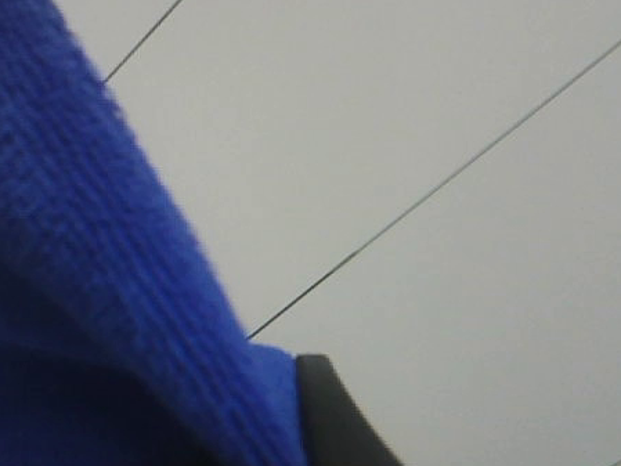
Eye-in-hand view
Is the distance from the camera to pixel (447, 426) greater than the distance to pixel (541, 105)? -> yep
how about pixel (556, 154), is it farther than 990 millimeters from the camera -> nope
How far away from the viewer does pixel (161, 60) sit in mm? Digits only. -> 562
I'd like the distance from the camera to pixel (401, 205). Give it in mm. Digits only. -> 558
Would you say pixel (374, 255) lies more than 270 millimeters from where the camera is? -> yep
